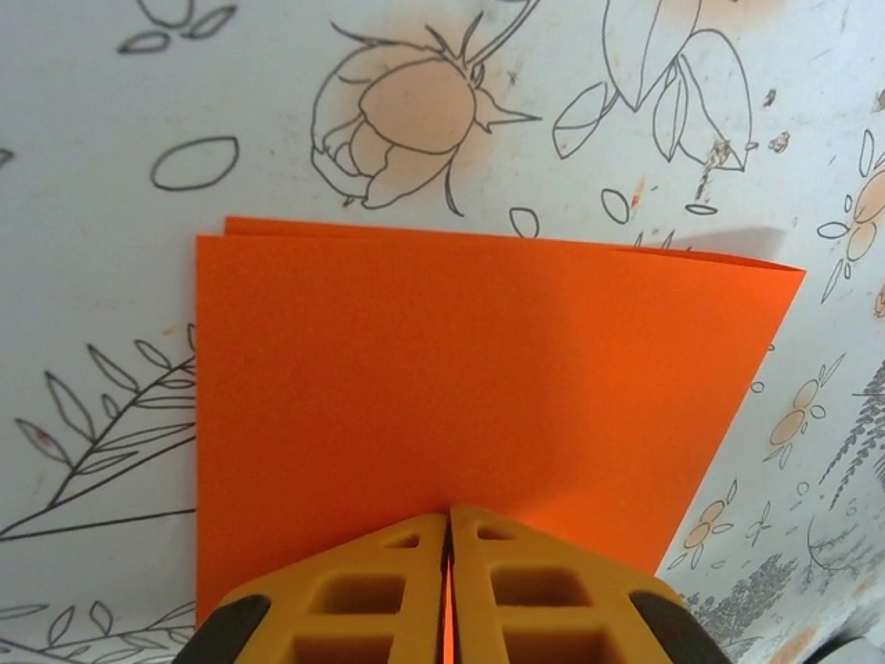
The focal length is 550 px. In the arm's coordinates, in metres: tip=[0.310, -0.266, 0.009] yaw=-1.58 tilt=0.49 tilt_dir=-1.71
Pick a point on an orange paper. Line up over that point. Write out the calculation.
Orange paper: pixel (394, 374)
Spot straight below the gripper: (445, 532)
Offset right in the image ≈ -0.008 m
Offset up in the image ≈ 0.037 m
Image right, in the arm's axes = (cos(yaw), sin(yaw)) = (cos(-1.58), sin(-1.58)) = (-0.009, -1.000)
Image up, in the arm's axes = (-sin(yaw), cos(yaw)) = (1.000, -0.009)
Move = offset right * image right + offset up * image up = -0.008 * (-0.009, -1.000) + 0.037 * (1.000, -0.009) = (0.037, 0.008) m
Target = tip + move = (0.310, -0.266) + (0.037, 0.008) = (0.347, -0.258) m
Length of the move = sqrt(0.037^2 + 0.008^2) = 0.038 m
Lined up before the move (within 0.02 m)? 0.038 >= 0.02, so no
